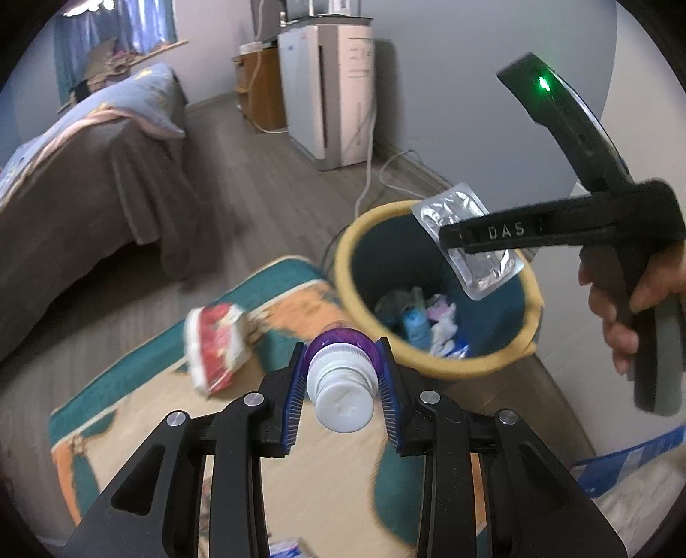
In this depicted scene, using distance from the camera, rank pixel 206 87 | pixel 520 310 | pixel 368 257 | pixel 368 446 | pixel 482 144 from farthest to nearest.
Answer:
pixel 206 87 → pixel 482 144 → pixel 368 257 → pixel 520 310 → pixel 368 446

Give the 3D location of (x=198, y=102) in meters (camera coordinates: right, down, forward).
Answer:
(-1.585, -1.973, 2.051)

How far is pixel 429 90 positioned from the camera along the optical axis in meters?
0.619

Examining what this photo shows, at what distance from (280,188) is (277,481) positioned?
87.7 centimetres

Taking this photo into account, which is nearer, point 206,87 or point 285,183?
point 285,183

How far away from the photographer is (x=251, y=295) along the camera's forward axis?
29.2cm

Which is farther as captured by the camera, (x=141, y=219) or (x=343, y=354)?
(x=141, y=219)

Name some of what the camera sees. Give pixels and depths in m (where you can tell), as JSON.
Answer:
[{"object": "patterned rug", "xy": [142, 412], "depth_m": 0.207}, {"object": "wooden cabinet", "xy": [261, 86], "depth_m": 1.051}, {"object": "bin", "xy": [343, 258], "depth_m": 0.291}, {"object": "white appliance", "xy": [338, 86], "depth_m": 0.698}, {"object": "bed", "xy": [86, 180]}, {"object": "purple bottle", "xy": [343, 344], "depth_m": 0.104}]

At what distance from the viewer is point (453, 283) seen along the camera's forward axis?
17.02 inches

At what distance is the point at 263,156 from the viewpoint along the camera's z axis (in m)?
1.061

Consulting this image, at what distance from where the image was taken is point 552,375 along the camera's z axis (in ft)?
1.411

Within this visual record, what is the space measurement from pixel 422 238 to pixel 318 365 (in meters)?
0.343

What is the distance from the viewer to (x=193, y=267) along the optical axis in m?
0.651

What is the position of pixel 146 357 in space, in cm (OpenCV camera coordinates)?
(-23.4, 8.8, 24.1)

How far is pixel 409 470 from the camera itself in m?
0.182

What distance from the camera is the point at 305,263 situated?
343 millimetres

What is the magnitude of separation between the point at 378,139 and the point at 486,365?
3.342 feet

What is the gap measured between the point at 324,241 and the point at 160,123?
21.69 inches
